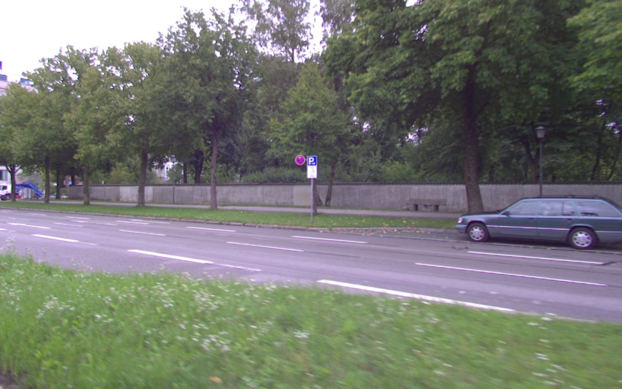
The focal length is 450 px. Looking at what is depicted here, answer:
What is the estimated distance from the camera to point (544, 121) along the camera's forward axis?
26.5m

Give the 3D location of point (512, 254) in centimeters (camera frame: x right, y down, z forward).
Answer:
(506, 146, 1189)

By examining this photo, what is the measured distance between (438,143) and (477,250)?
25.4m

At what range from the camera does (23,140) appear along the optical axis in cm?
3494

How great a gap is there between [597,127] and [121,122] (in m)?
28.0

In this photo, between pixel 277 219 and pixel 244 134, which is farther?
pixel 244 134

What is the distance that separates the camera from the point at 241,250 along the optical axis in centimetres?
1145

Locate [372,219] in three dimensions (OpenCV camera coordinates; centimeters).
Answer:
(292, 113, 2180)

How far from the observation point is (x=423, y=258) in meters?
10.6

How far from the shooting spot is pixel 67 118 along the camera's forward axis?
3119cm

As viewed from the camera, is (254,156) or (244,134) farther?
(254,156)

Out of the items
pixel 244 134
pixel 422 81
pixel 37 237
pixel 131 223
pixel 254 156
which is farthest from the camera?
pixel 254 156

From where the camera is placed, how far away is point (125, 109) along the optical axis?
1101 inches

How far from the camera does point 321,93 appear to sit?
22.7 m

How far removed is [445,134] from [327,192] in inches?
449

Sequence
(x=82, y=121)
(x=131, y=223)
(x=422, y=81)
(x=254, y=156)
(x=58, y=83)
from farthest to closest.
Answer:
(x=254, y=156) > (x=58, y=83) > (x=82, y=121) > (x=131, y=223) > (x=422, y=81)

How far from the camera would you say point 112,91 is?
31.1 metres

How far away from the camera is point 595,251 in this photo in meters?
13.1

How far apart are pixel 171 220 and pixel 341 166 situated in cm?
1673

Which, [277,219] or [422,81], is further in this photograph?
[277,219]

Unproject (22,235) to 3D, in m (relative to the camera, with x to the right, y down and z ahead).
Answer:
(-10.06, 1.39, 14.77)

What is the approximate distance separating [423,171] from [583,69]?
17451 millimetres

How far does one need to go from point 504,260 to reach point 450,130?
2676 cm
